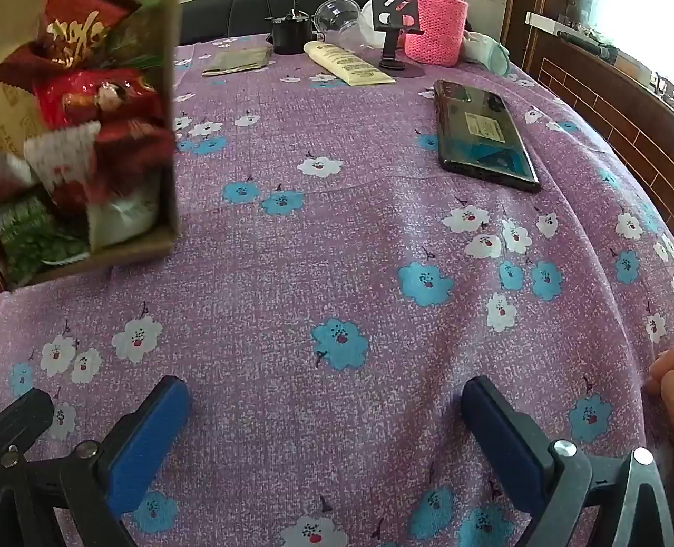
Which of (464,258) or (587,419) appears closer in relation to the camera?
(587,419)

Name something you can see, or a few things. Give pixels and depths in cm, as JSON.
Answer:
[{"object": "bench", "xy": [354, 255], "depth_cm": 15.0}]

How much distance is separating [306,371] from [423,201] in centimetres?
11.6

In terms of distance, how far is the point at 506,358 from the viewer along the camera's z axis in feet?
0.387

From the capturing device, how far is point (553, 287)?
0.141m

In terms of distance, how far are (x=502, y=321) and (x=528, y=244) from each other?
0.060 meters

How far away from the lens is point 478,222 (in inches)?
6.58

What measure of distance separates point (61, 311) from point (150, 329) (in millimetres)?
66

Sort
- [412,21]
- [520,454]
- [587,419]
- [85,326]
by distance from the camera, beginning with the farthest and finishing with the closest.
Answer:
[412,21] > [85,326] > [587,419] > [520,454]

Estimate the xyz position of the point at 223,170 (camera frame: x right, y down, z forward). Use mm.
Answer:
(-73, -68, 195)

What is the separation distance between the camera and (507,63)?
342 millimetres

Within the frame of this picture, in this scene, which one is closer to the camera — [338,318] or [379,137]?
[338,318]

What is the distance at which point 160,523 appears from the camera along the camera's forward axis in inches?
2.94

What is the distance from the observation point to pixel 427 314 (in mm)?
131

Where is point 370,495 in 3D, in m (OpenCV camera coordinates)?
(0.011, 0.072, 0.087)

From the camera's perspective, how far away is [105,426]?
0.310ft

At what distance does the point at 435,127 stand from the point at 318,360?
0.210 metres

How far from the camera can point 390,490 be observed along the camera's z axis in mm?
88
